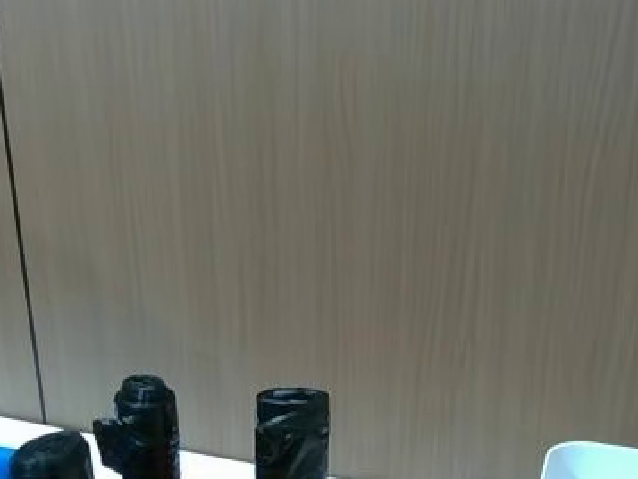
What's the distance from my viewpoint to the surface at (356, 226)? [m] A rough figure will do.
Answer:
0.58 m
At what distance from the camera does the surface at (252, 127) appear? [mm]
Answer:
595 mm
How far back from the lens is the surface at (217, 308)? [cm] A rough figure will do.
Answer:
64 cm
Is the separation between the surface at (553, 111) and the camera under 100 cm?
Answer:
yes
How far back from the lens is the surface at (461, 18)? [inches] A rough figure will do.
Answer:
21 in
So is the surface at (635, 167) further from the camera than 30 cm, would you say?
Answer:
yes
